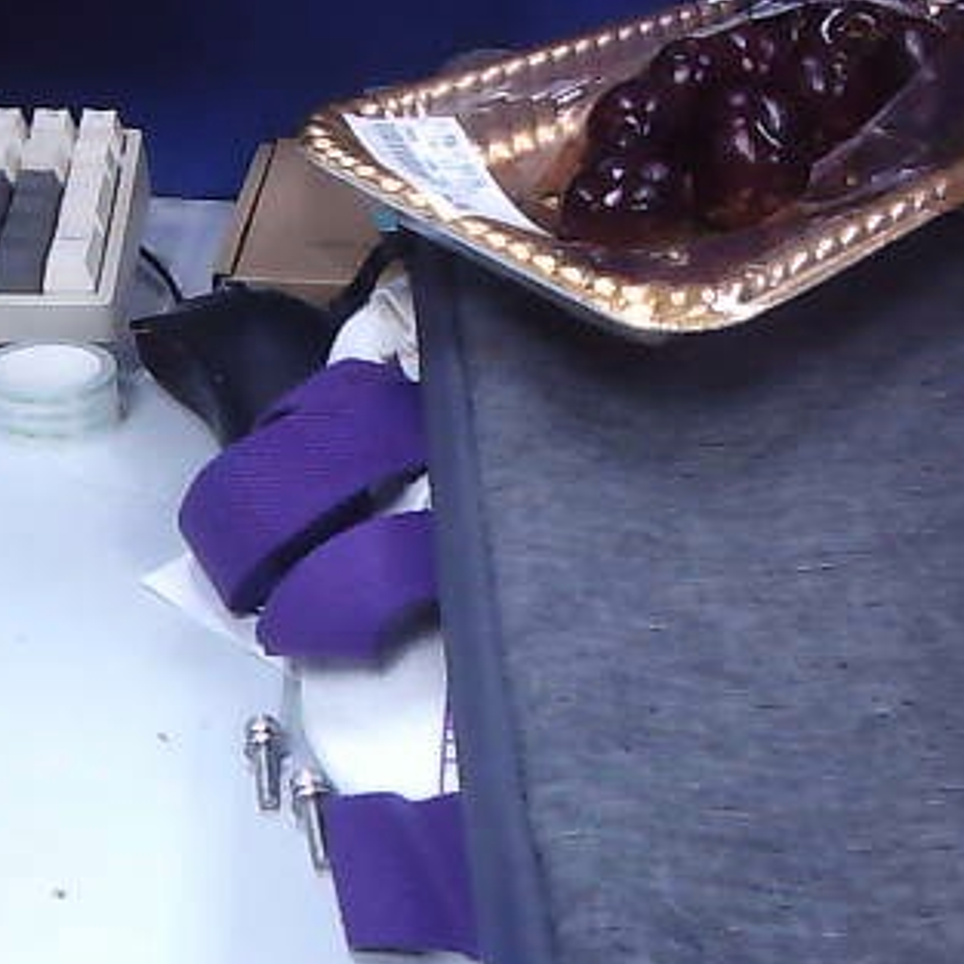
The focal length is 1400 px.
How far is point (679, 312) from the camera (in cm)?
29.8
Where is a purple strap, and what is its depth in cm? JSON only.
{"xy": [398, 851], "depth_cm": 28.2}
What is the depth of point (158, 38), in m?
0.631
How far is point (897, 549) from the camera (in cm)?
28.3
